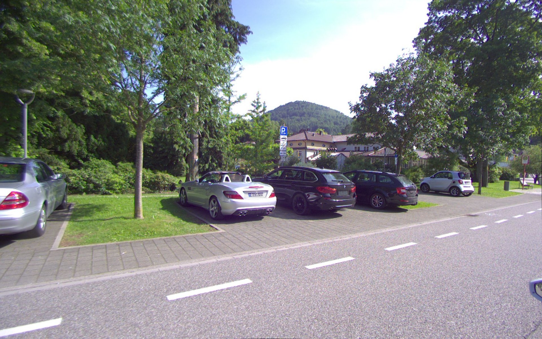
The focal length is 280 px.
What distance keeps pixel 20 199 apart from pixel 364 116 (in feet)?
46.5

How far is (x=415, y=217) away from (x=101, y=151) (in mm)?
18746

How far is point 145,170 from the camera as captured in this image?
55.5 feet

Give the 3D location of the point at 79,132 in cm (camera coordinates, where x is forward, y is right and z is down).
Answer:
(1697, -1180, -227)

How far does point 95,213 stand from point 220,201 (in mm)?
3303

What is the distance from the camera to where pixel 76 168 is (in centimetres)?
1805

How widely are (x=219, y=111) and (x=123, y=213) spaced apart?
11.8ft

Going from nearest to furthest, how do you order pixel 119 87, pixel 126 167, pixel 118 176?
pixel 119 87 → pixel 118 176 → pixel 126 167

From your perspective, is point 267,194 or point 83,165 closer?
point 267,194

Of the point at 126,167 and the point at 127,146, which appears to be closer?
the point at 126,167

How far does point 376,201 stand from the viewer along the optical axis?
10876 mm

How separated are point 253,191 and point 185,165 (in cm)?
1264

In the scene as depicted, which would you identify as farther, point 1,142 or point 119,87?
point 1,142

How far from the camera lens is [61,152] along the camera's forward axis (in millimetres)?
17802

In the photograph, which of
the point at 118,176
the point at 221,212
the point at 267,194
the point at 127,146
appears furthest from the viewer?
the point at 127,146

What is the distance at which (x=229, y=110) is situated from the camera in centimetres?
2875

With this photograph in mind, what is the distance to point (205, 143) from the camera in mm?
20558

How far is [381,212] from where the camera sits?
9834mm

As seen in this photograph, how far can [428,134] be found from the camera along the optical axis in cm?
1308

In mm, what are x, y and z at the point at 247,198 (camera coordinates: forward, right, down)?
(7392, -681, 695)

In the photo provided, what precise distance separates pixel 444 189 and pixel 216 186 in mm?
16301

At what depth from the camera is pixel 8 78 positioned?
1040 cm

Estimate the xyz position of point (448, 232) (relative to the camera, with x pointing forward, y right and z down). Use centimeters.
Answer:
(716, 452, 150)
